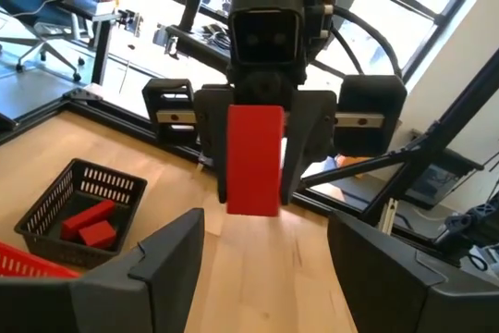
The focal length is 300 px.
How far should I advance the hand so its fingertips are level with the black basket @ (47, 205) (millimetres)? Looking down the gripper's axis, the fingertips are behind the black basket @ (47, 205) by 248mm.
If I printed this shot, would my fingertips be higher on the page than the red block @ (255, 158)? No.
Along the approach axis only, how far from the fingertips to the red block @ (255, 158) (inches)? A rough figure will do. Measured along the approach axis, the fingertips are short of the red block @ (255, 158) by 3in.
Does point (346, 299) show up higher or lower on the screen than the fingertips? In the picture, point (346, 299) appears lower than the fingertips.
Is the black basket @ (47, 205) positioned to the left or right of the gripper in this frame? Relative to the gripper, the black basket @ (47, 205) is on the left.
